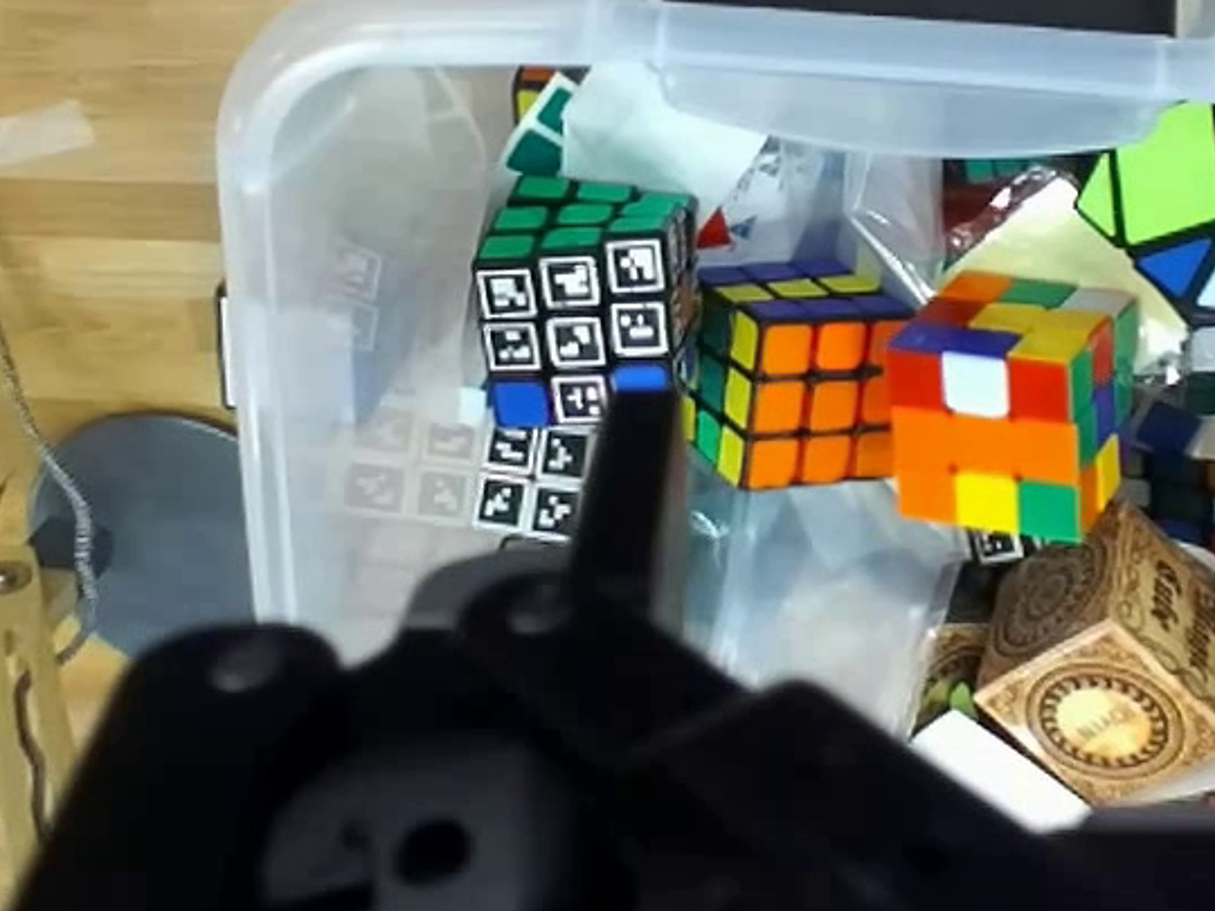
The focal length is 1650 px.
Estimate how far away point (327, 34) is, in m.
0.331
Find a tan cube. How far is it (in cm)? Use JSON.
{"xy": [1114, 673], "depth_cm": 49.1}
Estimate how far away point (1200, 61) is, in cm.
32.0
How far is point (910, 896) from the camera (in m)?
0.082
